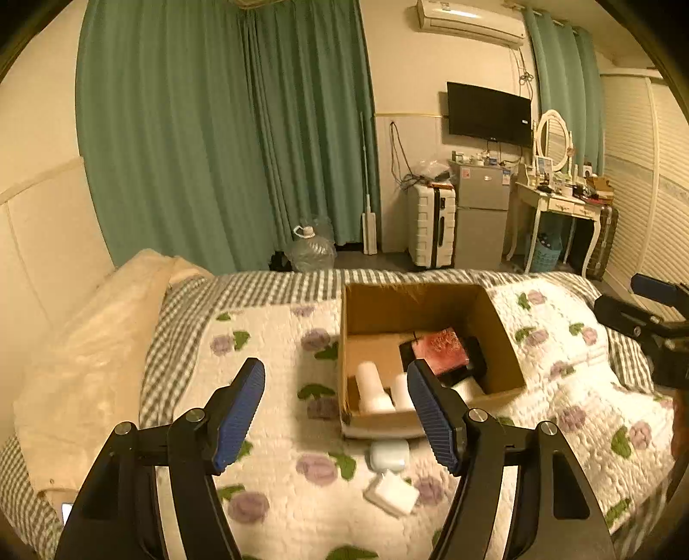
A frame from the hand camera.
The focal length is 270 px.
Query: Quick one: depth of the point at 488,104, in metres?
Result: Around 1.336 meters
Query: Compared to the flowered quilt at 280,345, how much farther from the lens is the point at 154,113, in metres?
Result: Around 0.366 meters
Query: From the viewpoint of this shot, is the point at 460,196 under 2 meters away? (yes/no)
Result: Yes
